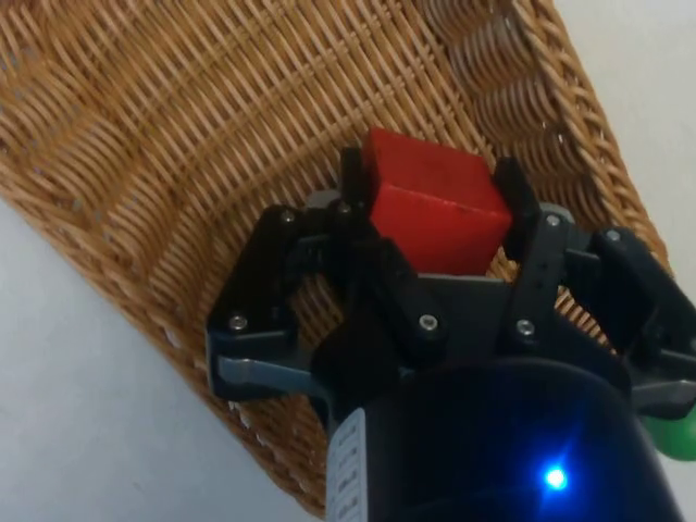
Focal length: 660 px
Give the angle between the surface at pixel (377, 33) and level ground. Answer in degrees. 4
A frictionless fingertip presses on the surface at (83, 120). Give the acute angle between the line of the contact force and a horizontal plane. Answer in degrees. 32
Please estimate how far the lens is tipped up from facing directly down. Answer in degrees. 27
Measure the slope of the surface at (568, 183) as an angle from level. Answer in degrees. 70
